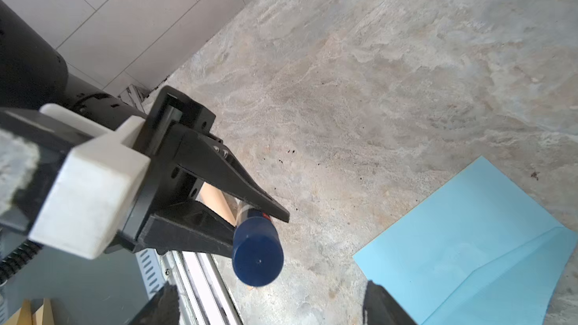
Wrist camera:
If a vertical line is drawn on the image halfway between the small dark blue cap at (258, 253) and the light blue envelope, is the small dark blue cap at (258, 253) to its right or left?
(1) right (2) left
(2)
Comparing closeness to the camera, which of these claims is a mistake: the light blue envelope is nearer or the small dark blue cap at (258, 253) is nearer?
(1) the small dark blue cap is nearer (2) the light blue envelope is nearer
(2)
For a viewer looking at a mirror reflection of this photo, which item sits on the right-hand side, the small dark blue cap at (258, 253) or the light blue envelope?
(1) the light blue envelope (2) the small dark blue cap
(2)
